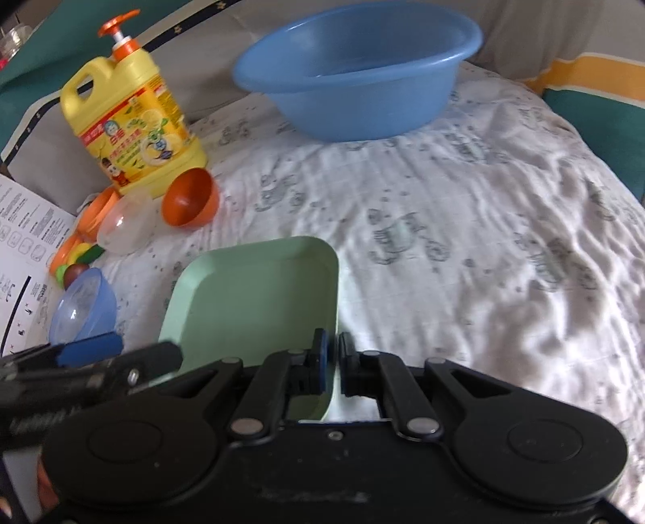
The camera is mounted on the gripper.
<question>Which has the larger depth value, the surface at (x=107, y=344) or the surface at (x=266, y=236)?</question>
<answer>the surface at (x=266, y=236)</answer>
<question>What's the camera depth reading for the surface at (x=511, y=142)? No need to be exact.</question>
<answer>9 in</answer>
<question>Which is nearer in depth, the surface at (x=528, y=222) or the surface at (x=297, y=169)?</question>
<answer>the surface at (x=528, y=222)</answer>
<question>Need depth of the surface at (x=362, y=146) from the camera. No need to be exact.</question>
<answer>11 in</answer>
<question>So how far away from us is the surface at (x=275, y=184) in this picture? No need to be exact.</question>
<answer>11 in</answer>
